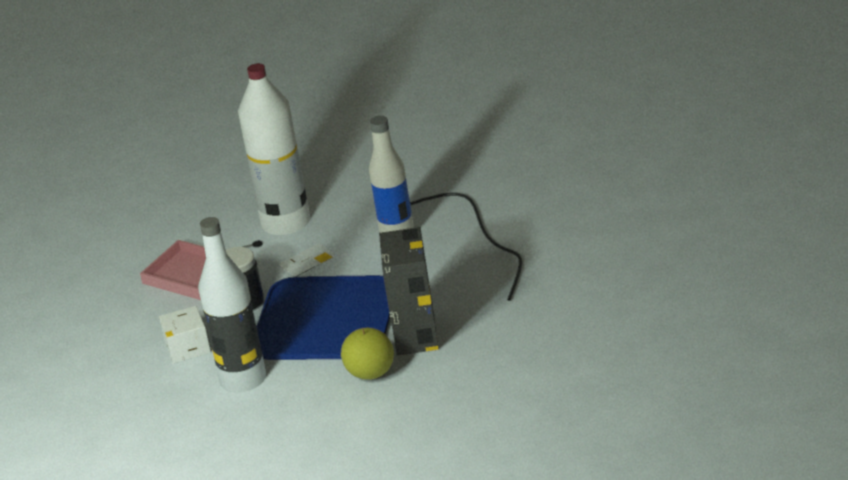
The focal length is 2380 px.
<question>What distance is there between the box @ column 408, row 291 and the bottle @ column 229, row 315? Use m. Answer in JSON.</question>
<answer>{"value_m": 0.28}</answer>
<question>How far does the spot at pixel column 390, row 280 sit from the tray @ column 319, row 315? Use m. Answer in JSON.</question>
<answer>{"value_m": 0.24}</answer>
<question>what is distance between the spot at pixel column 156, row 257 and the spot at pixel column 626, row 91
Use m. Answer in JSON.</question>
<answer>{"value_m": 0.93}</answer>
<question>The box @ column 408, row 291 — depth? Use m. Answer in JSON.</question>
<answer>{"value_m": 3.73}</answer>
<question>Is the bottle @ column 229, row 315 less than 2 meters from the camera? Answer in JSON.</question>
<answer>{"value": false}</answer>
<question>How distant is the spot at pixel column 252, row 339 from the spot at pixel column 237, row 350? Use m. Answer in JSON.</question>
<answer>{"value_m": 0.03}</answer>
